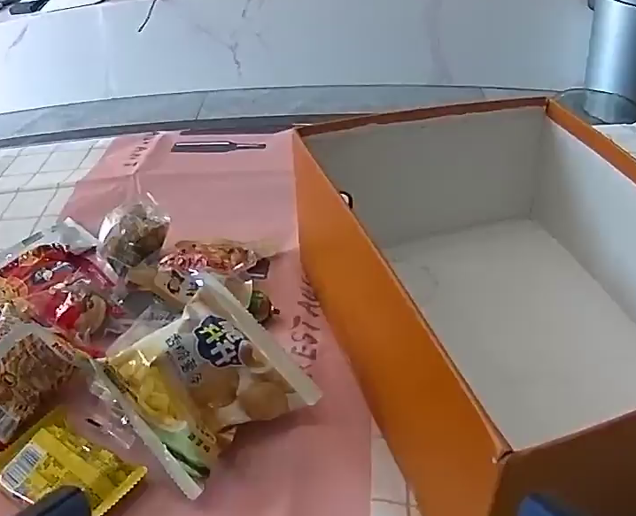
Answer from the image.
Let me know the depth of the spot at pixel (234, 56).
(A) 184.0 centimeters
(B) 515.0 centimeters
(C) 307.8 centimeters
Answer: (A) 184.0 centimeters
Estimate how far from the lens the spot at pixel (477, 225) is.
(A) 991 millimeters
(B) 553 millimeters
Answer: (B) 553 millimeters
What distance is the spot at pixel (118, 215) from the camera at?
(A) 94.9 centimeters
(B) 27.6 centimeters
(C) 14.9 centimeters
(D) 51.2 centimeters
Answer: (D) 51.2 centimeters
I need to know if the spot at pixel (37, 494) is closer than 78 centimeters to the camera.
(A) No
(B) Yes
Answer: (B) Yes
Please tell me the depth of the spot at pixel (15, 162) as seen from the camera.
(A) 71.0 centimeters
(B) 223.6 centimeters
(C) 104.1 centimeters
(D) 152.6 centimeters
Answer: (A) 71.0 centimeters
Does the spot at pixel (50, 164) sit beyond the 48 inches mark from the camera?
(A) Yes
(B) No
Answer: (B) No
